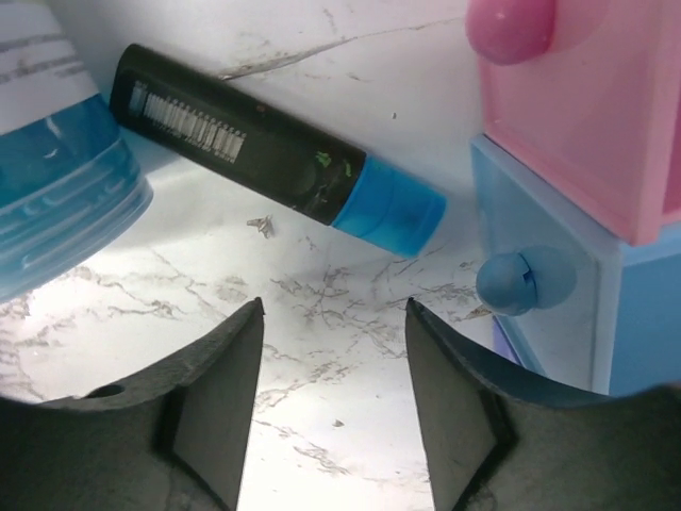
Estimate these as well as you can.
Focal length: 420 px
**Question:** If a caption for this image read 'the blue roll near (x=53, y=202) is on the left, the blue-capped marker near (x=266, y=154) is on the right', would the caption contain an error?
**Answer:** No

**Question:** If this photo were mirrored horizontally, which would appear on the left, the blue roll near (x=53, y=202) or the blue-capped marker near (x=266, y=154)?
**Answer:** The blue-capped marker

